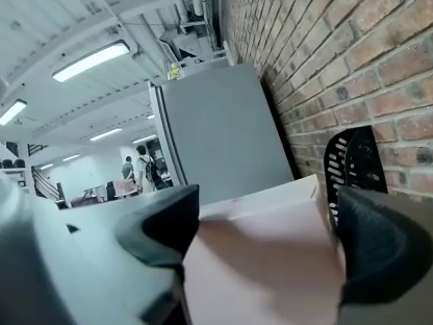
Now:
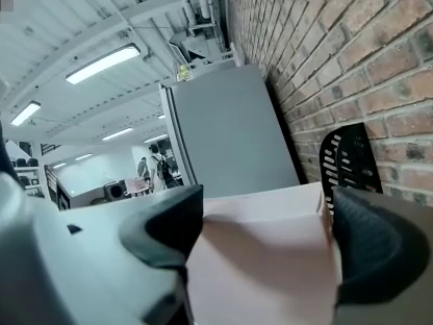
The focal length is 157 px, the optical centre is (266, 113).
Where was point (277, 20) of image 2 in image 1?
[276, 17]
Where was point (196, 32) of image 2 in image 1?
[187, 30]
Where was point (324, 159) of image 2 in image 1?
[328, 164]
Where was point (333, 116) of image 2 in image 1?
[336, 118]
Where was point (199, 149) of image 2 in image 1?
[191, 152]
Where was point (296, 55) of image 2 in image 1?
[296, 54]
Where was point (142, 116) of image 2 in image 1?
[130, 115]
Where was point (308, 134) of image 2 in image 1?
[307, 137]
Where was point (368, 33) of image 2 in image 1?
[381, 32]
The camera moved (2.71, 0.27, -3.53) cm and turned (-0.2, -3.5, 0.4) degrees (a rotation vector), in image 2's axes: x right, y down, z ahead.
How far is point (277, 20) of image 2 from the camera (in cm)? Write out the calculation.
In image 1: (276, 17)
Lens distortion: too large to triangulate
Depth by eye ≈ 60.0 cm
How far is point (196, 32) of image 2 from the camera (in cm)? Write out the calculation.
In image 1: (187, 30)
Lens distortion: too large to triangulate
Depth by eye ≈ 179.0 cm
